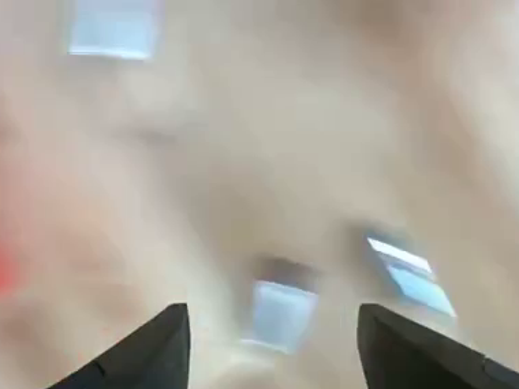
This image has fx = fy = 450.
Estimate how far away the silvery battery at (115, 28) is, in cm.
24.4
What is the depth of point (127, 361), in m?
0.07
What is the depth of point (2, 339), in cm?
26.3
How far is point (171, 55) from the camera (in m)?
0.23
